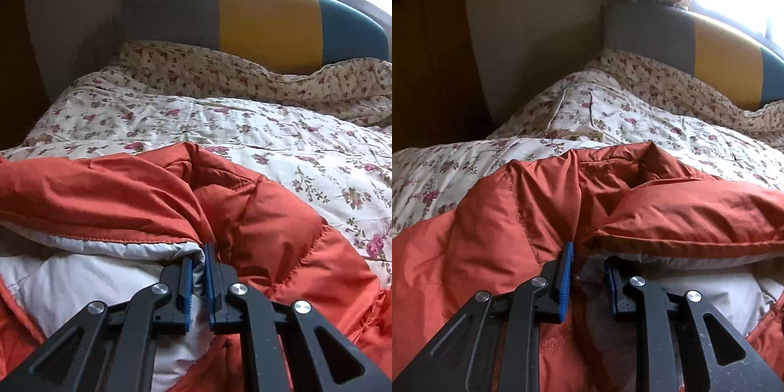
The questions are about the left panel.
The distance between the camera and the surface at (96, 76) comes out to 52.4cm.
In this image, the depth of the surface at (42, 88) is roughly 108.9cm.
The direct distance between the surface at (256, 308) and the surface at (287, 323) works out to 1.6cm.
From the lens, the surface at (256, 308) is about 6.4cm away.
The distance from the camera to the surface at (164, 257) is 10.0cm.
